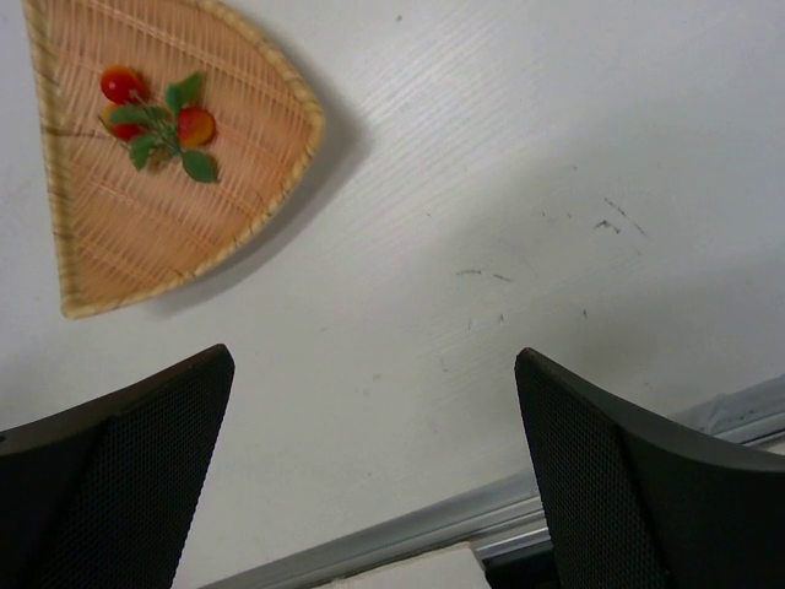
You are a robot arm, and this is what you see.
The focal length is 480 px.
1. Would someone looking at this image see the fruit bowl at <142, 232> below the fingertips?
No.
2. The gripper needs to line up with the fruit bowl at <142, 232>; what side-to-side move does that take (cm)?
17.8 cm left to line up with the fruit bowl at <142, 232>.
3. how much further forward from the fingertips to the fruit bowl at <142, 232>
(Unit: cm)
17.7 cm or so.
